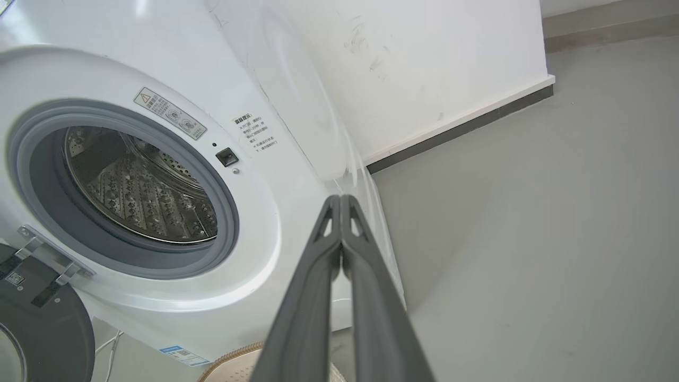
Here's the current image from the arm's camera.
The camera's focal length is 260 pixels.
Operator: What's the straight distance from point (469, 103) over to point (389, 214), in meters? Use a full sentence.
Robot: Point (389, 214) lies at a distance from point (469, 103) of about 0.47 meters.
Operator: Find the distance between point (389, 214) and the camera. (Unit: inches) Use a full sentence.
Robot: Seen from the camera, point (389, 214) lies at a depth of 33 inches.
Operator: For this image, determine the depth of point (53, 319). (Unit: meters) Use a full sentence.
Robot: The z-distance from the camera to point (53, 319) is 0.43 meters.
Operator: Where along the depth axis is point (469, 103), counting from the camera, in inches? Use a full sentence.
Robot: The depth of point (469, 103) is 35 inches.
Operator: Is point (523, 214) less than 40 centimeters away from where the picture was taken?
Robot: Nope
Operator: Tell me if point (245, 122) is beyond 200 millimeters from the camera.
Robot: Yep
